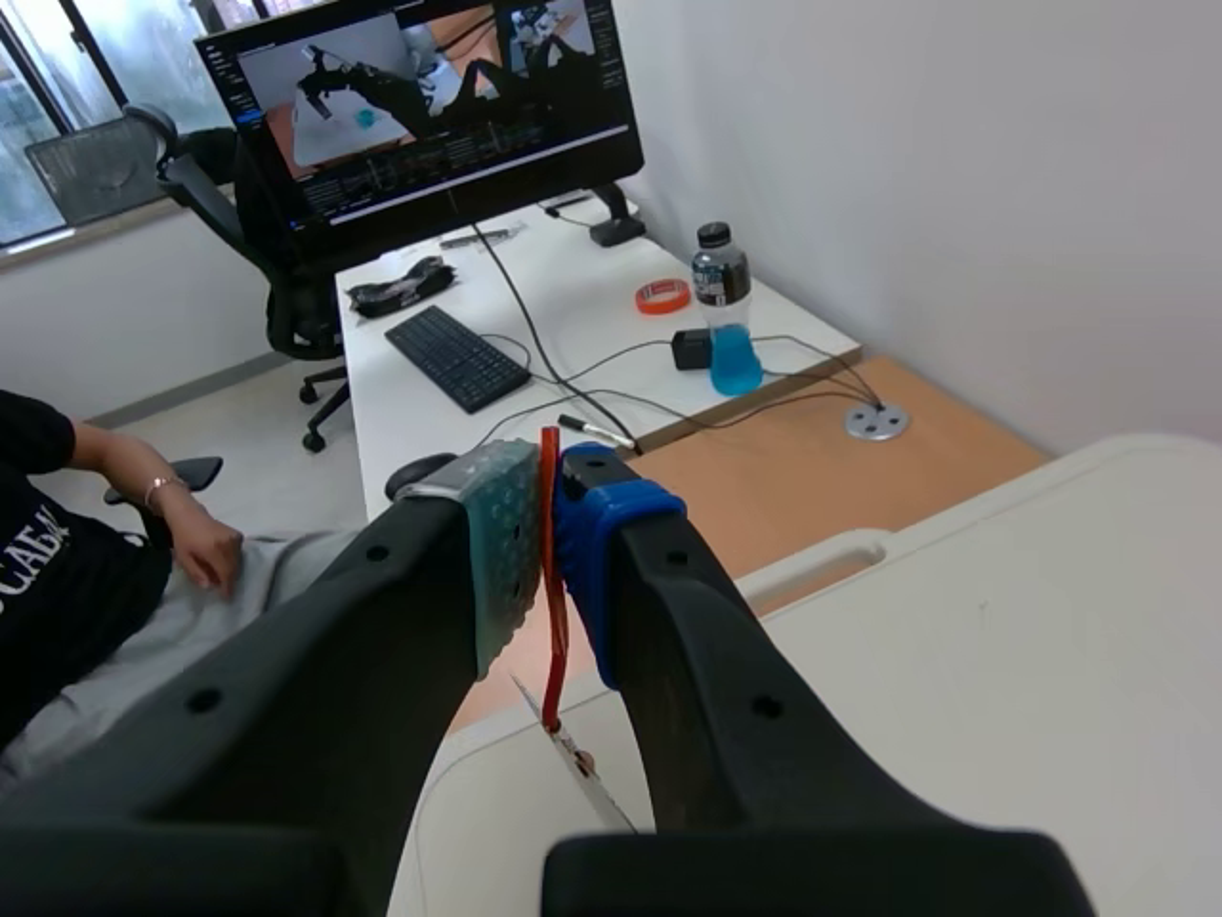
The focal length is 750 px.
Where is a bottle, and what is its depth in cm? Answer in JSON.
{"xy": [718, 268], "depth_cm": 90.2}
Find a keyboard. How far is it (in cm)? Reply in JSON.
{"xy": [451, 354], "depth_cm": 127.4}
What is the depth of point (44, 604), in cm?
103.4
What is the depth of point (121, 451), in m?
1.25
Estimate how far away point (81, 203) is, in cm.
288.7
